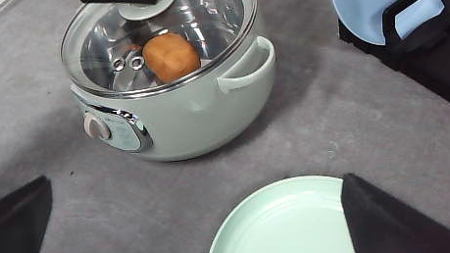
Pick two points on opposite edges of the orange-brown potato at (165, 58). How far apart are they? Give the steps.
Real span ≈ 6.1 cm
Opposite edges: (148, 67), (191, 45)
Span in pixels = √((191 − 148)² + (67 − 45)²) = 48 px
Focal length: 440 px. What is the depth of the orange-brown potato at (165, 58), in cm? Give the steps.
Distance from the camera = focal length × real span ÷ span in pixels = 440 × 6.1 ÷ 48 = 55.9 cm
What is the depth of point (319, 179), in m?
0.448
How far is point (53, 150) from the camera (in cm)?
61.9
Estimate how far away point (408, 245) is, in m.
0.091
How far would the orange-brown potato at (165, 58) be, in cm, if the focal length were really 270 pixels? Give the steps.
Distance from the camera = focal length × real span ÷ span in pixels = 270 × 6.1 ÷ 48 = 34.3 cm
